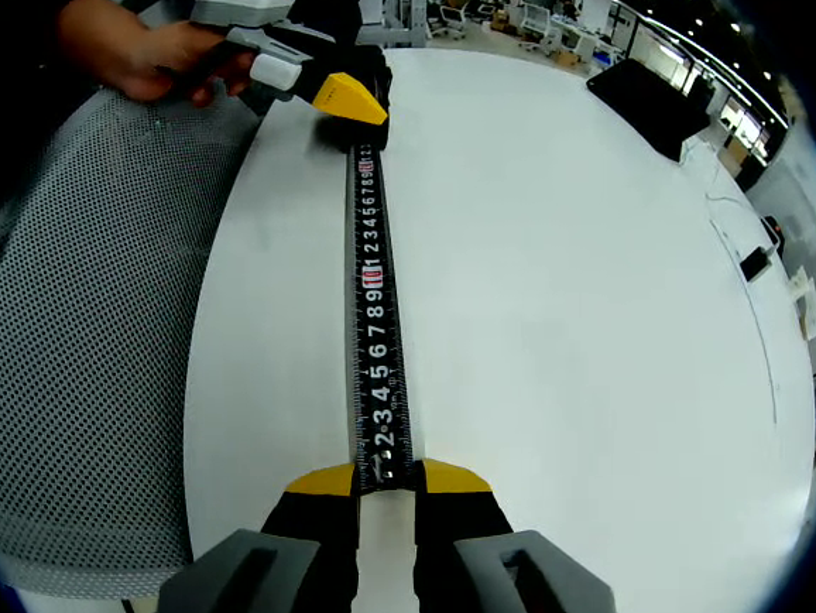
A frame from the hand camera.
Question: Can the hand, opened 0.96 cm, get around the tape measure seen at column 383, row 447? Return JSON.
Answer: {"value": false}

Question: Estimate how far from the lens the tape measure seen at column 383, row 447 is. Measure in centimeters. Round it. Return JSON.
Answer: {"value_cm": 11}

